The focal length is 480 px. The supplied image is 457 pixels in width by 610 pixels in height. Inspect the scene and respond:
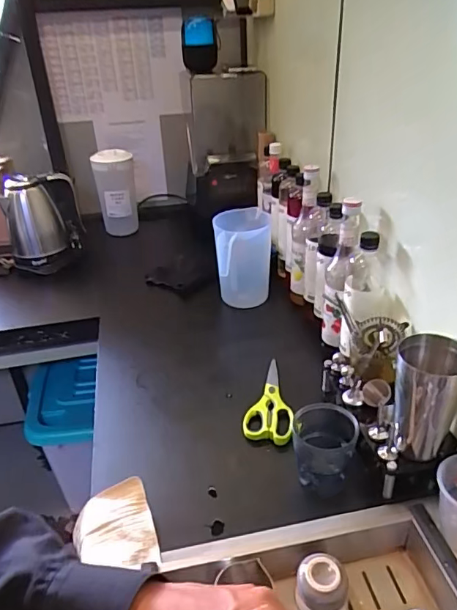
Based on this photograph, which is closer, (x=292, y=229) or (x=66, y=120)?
(x=292, y=229)

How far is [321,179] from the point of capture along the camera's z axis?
102.0 centimetres

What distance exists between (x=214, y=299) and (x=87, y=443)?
635 mm

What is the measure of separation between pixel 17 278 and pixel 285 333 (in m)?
0.759

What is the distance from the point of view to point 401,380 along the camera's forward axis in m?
0.614

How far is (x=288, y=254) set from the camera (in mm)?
1116

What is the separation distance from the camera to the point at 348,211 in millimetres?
813

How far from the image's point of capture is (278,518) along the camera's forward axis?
656 mm

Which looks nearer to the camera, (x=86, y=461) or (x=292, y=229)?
(x=292, y=229)

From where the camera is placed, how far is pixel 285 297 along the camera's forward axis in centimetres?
113.6

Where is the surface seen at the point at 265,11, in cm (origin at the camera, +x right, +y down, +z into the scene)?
(9.5, -75.6, 123.3)

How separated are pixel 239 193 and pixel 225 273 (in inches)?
21.30

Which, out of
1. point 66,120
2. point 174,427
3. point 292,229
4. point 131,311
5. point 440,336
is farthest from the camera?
point 66,120

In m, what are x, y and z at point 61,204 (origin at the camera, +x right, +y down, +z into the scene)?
(-0.498, -0.297, 1.423)

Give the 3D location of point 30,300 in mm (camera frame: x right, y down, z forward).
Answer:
(-510, -12, 1231)

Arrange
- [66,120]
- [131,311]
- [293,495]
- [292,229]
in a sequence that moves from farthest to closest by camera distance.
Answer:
[66,120] > [131,311] > [292,229] > [293,495]

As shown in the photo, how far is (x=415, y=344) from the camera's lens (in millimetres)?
617

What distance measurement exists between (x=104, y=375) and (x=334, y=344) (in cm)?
45.2

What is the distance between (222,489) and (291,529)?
120mm

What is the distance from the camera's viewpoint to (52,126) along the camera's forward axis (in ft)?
4.684

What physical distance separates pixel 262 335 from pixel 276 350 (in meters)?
0.079

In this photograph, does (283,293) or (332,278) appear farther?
(283,293)

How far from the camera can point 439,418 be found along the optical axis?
60.3 cm
